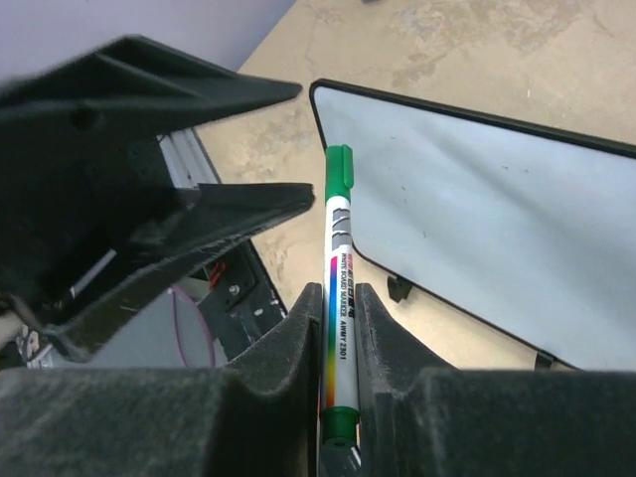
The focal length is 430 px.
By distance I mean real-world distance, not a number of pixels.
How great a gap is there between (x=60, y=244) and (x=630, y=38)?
1.620 feet

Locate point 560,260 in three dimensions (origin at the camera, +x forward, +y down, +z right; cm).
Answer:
(27.6, 1.5, 16.1)

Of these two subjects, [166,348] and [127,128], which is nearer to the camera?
[127,128]

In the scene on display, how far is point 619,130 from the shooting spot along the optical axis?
0.380 m

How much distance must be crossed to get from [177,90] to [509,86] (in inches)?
15.72

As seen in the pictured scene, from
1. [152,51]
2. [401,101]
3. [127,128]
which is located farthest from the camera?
[401,101]

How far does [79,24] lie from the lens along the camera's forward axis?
0.623 m

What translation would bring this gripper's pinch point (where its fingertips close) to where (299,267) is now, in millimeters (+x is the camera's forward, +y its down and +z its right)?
(414, 20, -31)

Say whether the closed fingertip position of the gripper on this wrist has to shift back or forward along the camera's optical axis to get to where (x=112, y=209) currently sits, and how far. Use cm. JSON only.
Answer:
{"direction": "forward", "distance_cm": 3.8}

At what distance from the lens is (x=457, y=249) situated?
1.144ft

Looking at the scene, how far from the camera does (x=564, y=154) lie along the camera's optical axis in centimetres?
22.7

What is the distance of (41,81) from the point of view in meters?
0.149

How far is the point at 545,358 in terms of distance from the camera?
1.138ft

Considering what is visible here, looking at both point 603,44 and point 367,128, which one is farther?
point 603,44

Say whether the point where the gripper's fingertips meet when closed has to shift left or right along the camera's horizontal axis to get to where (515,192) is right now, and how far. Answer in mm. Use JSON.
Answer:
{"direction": "right", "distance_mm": 118}

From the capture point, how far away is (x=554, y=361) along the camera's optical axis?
344 millimetres

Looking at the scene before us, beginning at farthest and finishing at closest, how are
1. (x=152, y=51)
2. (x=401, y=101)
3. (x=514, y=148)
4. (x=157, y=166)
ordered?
(x=401, y=101)
(x=514, y=148)
(x=157, y=166)
(x=152, y=51)

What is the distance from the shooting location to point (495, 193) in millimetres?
281

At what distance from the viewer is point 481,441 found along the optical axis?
0.031 meters

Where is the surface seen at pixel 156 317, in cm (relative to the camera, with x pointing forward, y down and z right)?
(69.7, 12.5, -25.5)

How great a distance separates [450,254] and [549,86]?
221mm

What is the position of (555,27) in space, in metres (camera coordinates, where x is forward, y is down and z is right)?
(0.439, -0.222, 0.249)

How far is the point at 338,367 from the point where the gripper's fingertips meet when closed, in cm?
3.8

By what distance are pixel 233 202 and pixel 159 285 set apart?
50 millimetres

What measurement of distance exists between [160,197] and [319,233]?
0.354m

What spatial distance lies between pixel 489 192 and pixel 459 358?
7.91 inches

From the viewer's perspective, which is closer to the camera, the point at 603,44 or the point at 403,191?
the point at 403,191
